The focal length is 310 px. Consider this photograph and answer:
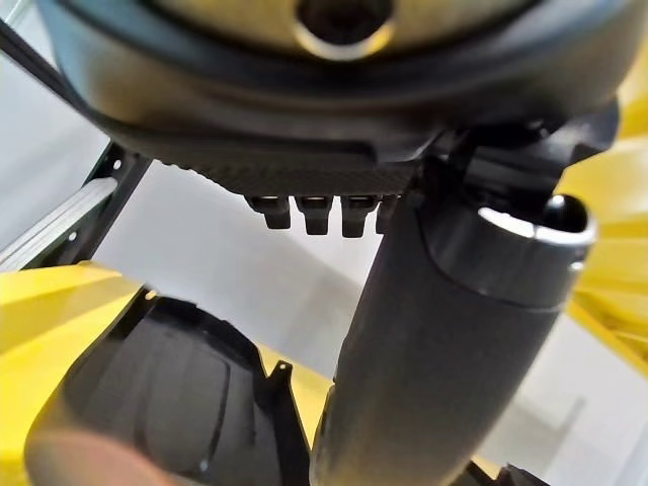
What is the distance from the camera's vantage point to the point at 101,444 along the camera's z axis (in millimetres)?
137

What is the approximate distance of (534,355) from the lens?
64mm

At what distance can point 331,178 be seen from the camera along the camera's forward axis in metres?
0.075

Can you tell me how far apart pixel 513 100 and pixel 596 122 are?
0.053ft

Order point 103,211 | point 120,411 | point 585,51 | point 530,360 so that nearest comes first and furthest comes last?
point 585,51 < point 530,360 < point 120,411 < point 103,211

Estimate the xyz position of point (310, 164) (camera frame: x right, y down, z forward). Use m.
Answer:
(-0.006, -0.019, 0.064)

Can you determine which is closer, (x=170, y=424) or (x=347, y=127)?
(x=347, y=127)

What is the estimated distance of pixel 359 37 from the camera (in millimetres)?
44

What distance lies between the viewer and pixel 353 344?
78 millimetres

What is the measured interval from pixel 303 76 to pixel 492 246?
0.140ft

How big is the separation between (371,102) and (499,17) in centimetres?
2.0

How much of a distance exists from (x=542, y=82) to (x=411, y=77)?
0.77 inches

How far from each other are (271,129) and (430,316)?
1.86 inches

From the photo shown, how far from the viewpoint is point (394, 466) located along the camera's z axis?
0.267 feet

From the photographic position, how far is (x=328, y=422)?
8.9cm

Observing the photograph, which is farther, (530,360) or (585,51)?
(530,360)

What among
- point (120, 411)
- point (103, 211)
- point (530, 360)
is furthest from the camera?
point (103, 211)

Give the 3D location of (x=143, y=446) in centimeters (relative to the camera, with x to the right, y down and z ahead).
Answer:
(-9.4, 9.2, 14.7)

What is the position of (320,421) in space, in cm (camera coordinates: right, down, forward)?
(-0.6, 5.2, 9.7)

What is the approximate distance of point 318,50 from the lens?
4.5 centimetres

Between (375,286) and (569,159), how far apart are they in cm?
4.3

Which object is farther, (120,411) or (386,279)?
(120,411)

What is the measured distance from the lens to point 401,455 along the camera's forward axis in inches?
3.11
